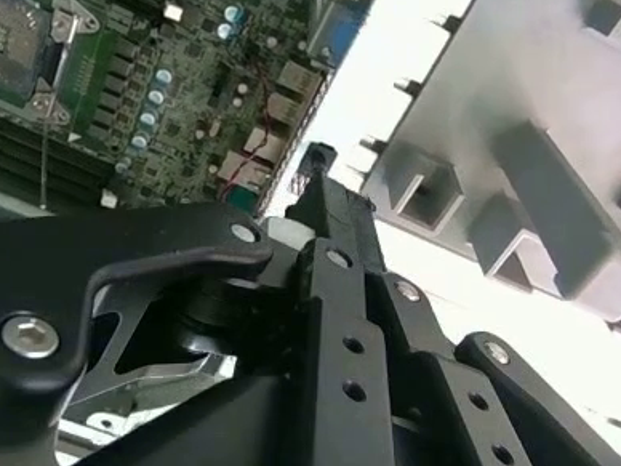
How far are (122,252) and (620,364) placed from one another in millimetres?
458

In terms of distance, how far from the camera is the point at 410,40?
0.18 metres

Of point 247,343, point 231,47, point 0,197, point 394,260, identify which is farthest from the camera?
point 394,260

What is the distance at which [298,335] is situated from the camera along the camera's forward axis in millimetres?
95

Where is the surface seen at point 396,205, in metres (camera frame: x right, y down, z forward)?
(0.047, -0.015, 0.350)

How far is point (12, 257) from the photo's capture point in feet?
0.26

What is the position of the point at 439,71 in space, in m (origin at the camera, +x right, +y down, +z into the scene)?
(0.070, -0.088, 0.350)

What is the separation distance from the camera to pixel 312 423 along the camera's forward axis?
7.2 centimetres

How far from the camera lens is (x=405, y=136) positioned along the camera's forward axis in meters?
0.37

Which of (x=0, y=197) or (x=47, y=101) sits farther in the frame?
(x=0, y=197)

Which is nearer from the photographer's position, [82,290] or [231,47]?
[82,290]

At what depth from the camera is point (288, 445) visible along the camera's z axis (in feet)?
0.24

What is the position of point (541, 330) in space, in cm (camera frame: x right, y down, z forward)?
(16.2, 6.9, 44.8)

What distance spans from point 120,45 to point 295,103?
95 mm

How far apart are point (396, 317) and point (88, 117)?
0.938 feet

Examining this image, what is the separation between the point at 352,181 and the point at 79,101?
0.17 metres

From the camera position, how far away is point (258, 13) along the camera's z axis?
1.058 feet

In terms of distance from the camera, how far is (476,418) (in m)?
0.09

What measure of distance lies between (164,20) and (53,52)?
63 mm

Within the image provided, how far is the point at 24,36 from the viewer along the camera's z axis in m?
0.33

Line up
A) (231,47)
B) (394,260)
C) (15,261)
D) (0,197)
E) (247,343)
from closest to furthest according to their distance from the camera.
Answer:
(15,261), (247,343), (231,47), (0,197), (394,260)

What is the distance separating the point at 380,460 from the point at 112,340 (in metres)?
0.04

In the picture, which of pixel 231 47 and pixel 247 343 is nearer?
pixel 247 343
